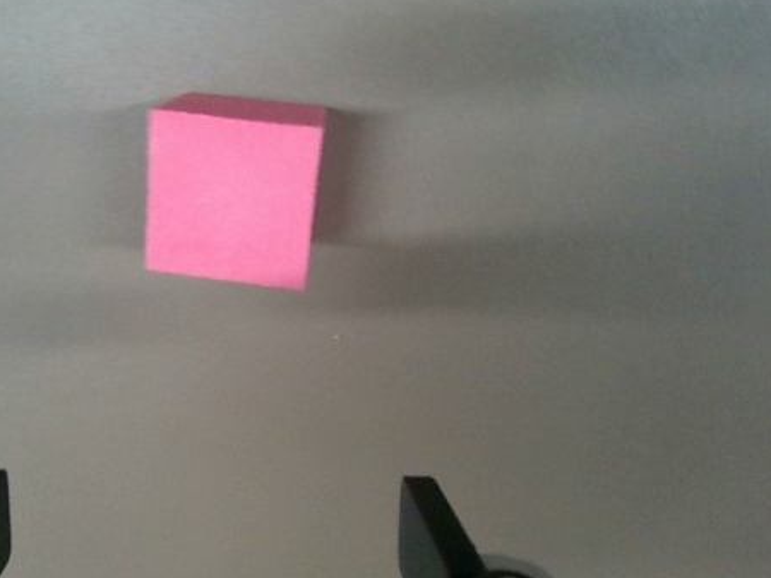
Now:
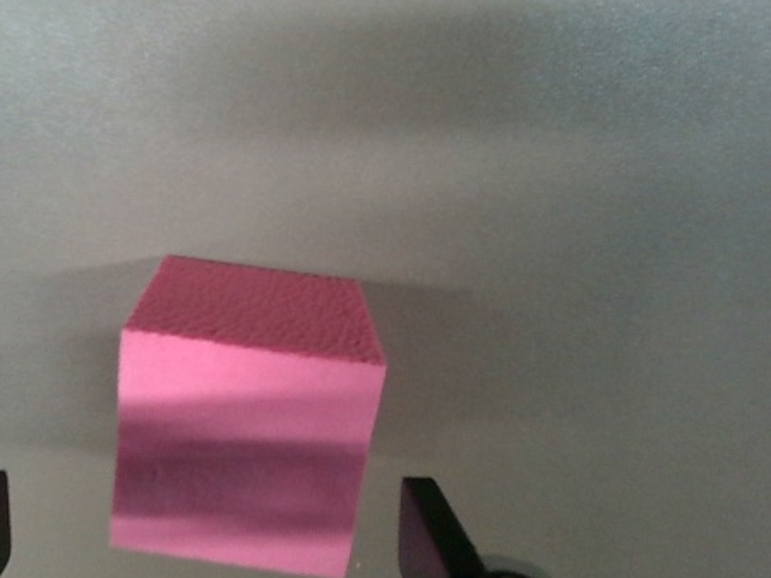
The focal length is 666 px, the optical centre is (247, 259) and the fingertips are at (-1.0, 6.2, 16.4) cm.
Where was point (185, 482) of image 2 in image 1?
[192, 220]
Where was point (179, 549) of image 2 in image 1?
[190, 271]
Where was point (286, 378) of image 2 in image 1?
[259, 138]
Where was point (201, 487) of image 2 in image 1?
[202, 222]
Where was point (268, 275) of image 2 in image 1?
[259, 101]
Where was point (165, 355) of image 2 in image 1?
[180, 127]
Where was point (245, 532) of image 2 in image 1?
[232, 255]
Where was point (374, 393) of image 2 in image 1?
[315, 146]
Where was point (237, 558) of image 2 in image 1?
[228, 275]
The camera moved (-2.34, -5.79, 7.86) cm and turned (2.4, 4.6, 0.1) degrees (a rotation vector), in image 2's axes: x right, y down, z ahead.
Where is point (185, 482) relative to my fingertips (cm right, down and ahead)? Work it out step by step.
Same point in image 1: (192, 220)
Lens distortion: small
With the camera's turn undone = (192, 220) rotated by (-2.4, -4.6, -0.1) degrees = (138, 248)
Shift in y = 248 − 482 = -234 px
Pixels from centre = 248 − 259 = -11 px
Depth = (focal length × move down − pixels from centre × move ahead) / shift = (666 × (-5.79) − (-11) × 7.86) / (-234) = (-3856.14 − (-86.46)) / (-234) = -3769.68 / (-234) = 16.1 cm
Right of the camera = (x − centre x) × depth / focal length = (185 − 247) × 16.1 / 666 = -1.5 cm
Down from the camera = (y − centre y) × depth / focal length = (482 − 259) × 16.1 / 666 = 5.4 cm
Offset = (right, down, depth) − fingertips = (-1.5, 5.4, 16.1) − (-1.0, 6.2, 16.4) = (-0.5, -0.8, -0.3) cm
Would the fingertips close on that exact spot? yes
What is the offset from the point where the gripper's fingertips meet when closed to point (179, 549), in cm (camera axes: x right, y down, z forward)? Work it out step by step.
Same point in image 1: (190, 271)
Lens distortion: small
With the camera's turn undone = (190, 271) rotated by (-2.4, -4.6, -0.1) degrees = (136, 299)
Shift in y = 299 − 549 = -250 px
Pixels from centre = 299 − 259 = 40 px
Depth = (focal length × move down − pixels from centre × move ahead) / shift = (666 × (-5.79) − 40 × 7.86) / (-250) = (-3856.14 − 314.4) / (-250) = -4170.54 / (-250) = 16.7 cm
Right of the camera = (x − centre x) × depth / focal length = (179 − 247) × 16.7 / 666 = -1.7 cm
Down from the camera = (y − centre y) × depth / focal length = (549 − 259) × 16.7 / 666 = 7.3 cm
Offset = (right, down, depth) − fingertips = (-1.7, 7.3, 16.7) − (-1.0, 6.2, 16.4) = (-0.7, 1.1, 0.3) cm
Would the fingertips close on that exact spot? maybe
